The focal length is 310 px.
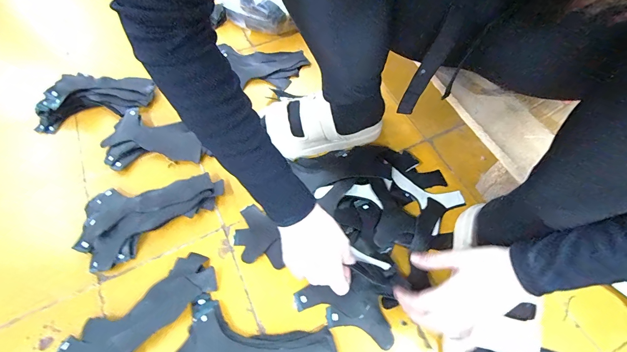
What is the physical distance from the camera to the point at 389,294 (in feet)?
1.474

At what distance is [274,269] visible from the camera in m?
0.474

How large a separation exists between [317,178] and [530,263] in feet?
1.029

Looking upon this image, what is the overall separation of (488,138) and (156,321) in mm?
548

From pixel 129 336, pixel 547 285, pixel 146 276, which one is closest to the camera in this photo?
pixel 547 285

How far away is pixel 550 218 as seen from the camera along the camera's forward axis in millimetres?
323

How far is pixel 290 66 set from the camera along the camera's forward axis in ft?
2.235

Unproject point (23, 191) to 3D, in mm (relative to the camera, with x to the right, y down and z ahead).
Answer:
(-559, 30, 600)

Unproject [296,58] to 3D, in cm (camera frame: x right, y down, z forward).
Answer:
(-3.9, -26.5, 69.5)

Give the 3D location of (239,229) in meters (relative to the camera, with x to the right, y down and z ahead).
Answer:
(-0.122, 0.087, 0.510)

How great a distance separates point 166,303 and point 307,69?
520 mm

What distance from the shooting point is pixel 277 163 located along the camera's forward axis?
1.058ft

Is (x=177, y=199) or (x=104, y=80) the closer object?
(x=177, y=199)

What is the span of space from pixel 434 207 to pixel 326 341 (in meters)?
0.271

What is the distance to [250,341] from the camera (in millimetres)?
427

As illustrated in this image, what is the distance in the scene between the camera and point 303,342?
1.393ft

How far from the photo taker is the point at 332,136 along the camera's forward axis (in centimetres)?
53.0

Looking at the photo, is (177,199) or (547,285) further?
(177,199)

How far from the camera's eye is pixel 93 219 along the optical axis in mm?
497

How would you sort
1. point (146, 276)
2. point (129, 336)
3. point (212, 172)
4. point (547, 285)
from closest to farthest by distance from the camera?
point (547, 285) → point (129, 336) → point (146, 276) → point (212, 172)

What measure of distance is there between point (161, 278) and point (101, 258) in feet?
0.327

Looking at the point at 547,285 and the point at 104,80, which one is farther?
the point at 104,80

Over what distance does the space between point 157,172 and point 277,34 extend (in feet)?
1.351
